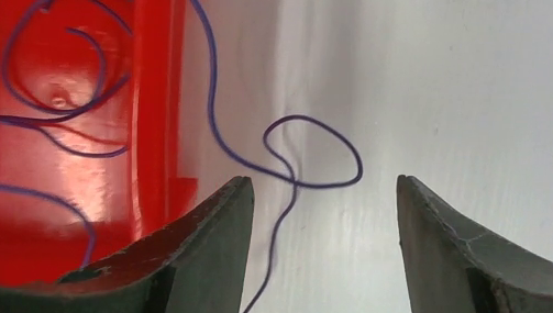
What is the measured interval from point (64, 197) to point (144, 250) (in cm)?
14.4

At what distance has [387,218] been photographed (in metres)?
0.224

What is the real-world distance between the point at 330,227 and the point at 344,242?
1.0cm

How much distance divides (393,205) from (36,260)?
15.7 centimetres

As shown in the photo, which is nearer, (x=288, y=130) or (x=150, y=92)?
(x=150, y=92)

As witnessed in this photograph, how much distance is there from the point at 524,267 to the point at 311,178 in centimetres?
14.7

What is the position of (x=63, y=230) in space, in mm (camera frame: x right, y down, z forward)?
(-93, 32, 222)

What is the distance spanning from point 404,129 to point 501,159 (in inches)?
2.01

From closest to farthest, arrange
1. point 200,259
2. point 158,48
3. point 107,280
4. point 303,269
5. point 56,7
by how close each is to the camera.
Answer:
point 107,280 < point 200,259 < point 158,48 < point 56,7 < point 303,269

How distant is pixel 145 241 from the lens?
0.323 feet

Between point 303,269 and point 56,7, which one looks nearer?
point 56,7

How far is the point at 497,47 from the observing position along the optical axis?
0.207 m

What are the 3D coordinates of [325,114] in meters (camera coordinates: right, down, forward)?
(0.023, -0.019, 0.214)

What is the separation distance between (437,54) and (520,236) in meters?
0.101

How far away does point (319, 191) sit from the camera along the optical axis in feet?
0.725

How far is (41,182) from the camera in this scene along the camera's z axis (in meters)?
0.217

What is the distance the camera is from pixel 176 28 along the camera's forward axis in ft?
0.477

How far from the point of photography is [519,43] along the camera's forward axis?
207 mm

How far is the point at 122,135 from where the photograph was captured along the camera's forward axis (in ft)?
0.699

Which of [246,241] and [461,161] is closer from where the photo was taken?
[246,241]

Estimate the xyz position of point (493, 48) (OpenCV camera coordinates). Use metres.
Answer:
(0.100, -0.050, 0.207)

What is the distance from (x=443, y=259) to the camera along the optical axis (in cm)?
9.2

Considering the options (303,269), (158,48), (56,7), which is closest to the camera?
(158,48)
